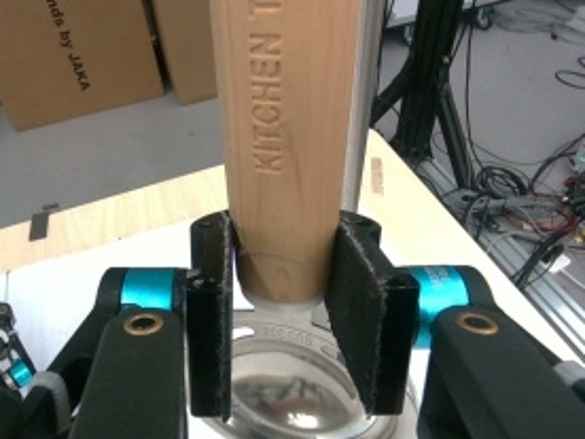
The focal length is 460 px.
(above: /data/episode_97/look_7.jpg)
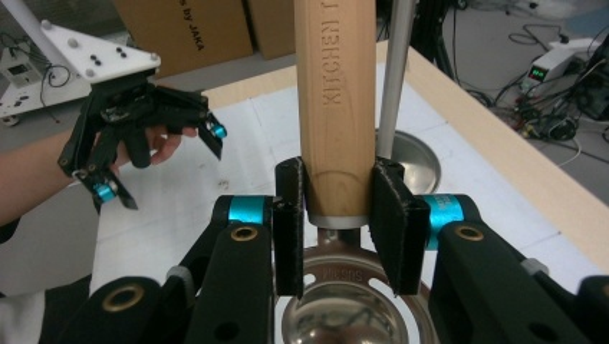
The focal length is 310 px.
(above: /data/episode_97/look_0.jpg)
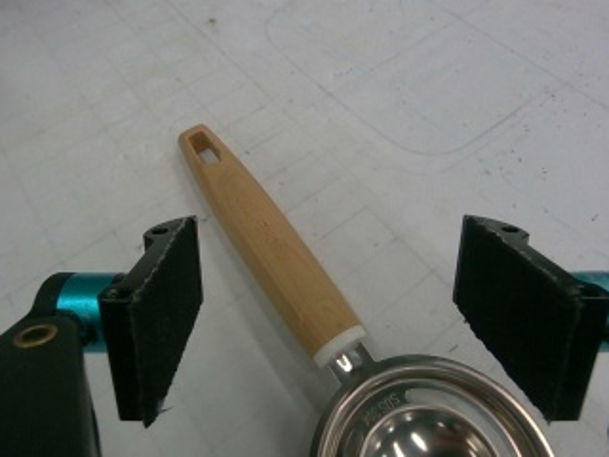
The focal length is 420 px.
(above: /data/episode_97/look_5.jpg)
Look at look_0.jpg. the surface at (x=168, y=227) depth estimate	39 centimetres
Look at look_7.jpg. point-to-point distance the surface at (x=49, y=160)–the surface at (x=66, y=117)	24 centimetres
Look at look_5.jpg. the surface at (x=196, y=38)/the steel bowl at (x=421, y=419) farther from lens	the surface at (x=196, y=38)
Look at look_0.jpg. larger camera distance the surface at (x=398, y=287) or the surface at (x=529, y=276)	the surface at (x=398, y=287)
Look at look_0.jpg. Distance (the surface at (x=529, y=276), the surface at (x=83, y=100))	223 centimetres
